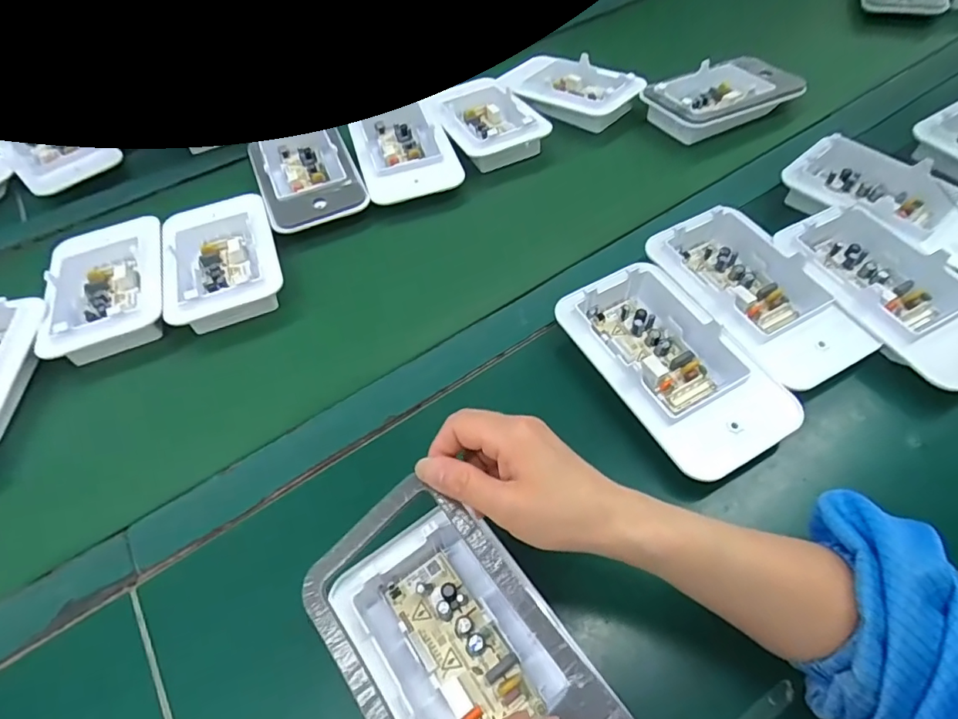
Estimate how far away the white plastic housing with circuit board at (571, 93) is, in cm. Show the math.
Opposite edges: (517, 66), (627, 112)
Physical size: about 15.0 cm
Size in pixels = sqrt((627 - 517)^2 + (112 - 66)^2) = 119 px
Focal length: about 520 px
Distance = focal length * physical size / size in pixels = 520 * 15.0 / 119 = 65.5 cm
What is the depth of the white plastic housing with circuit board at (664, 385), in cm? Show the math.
Opposite edges: (607, 276), (757, 457)
Physical size: about 17.4 cm
Size in pixels = sqrt((757 - 607)^2 + (457 - 276)^2) = 235 px
Distance = focal length * physical size / size in pixels = 520 * 17.4 / 235 = 38.5 cm
